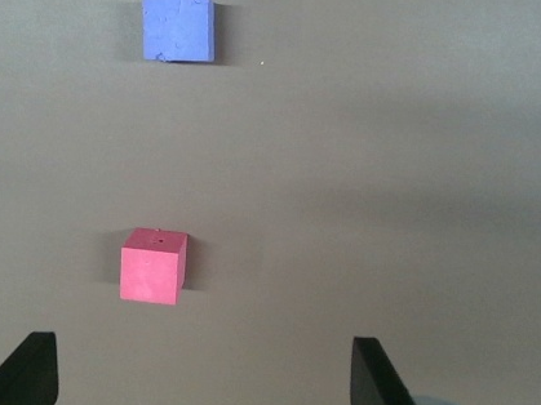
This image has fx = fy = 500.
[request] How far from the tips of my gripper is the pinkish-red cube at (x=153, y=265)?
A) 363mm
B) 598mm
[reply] A
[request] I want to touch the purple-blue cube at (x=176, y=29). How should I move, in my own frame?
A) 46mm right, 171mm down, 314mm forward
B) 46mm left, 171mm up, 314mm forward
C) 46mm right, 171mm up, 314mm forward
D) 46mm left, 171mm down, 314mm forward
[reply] B
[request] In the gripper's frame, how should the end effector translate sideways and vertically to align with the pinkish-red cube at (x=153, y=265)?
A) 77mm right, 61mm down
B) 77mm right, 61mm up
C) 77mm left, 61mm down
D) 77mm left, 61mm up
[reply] C
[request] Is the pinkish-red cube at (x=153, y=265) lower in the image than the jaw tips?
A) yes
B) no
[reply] B
